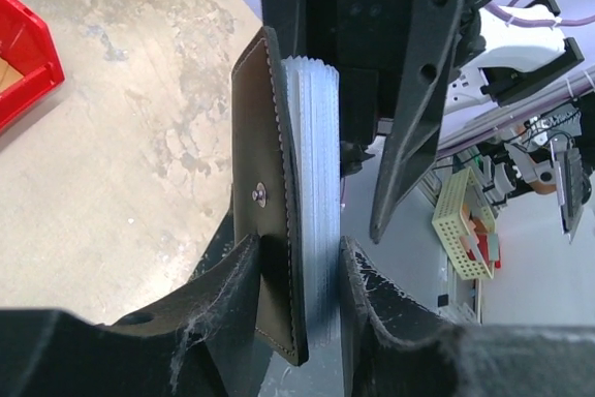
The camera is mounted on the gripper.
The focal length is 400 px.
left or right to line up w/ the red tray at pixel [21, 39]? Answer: left
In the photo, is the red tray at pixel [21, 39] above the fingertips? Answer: yes
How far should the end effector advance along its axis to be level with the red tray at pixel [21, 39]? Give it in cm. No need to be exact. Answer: 29
